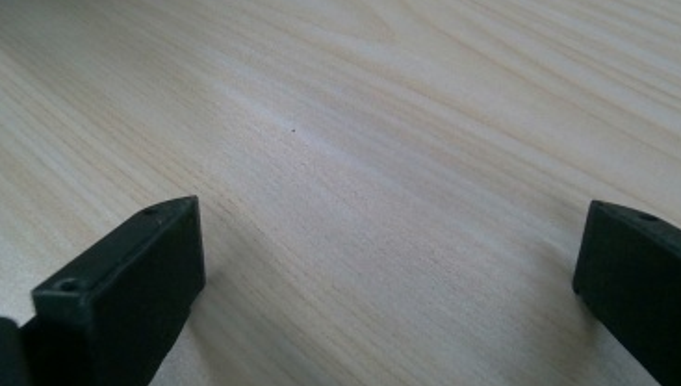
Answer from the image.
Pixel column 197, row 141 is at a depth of 0.118 metres.
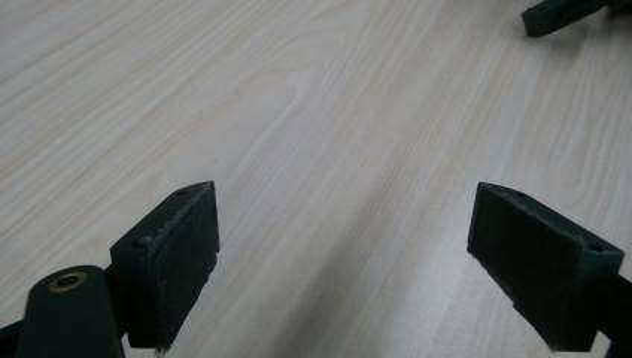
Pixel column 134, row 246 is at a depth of 0.064 metres.
